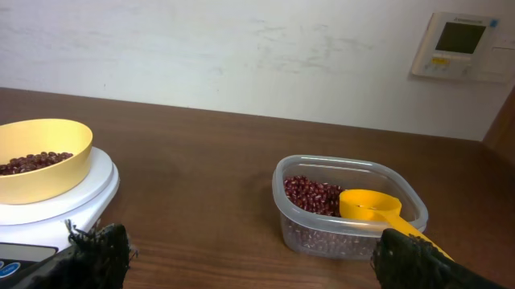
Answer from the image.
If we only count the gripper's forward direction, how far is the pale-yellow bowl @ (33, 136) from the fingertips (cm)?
22.2 centimetres

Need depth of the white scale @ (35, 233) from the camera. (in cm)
25.7 centimetres

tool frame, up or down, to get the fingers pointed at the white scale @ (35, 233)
down

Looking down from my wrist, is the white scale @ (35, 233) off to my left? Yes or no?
yes

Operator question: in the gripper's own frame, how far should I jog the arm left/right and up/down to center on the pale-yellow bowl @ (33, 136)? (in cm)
left: 27.6 centimetres, down: 5.4 centimetres

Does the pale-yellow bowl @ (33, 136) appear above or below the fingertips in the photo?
above

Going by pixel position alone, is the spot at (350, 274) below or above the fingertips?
below

